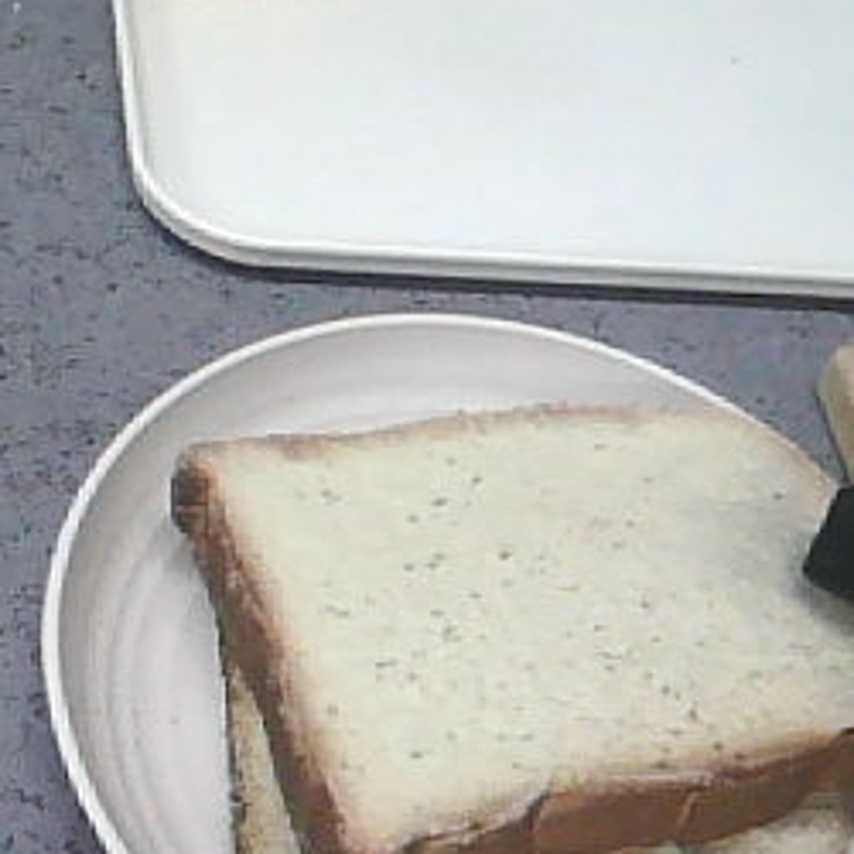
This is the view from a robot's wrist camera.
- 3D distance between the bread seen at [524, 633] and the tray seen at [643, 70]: 27.8 centimetres.
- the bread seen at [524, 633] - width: 11.6 centimetres.
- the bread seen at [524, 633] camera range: 31.5 centimetres.
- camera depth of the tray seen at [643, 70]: 52.6 centimetres.
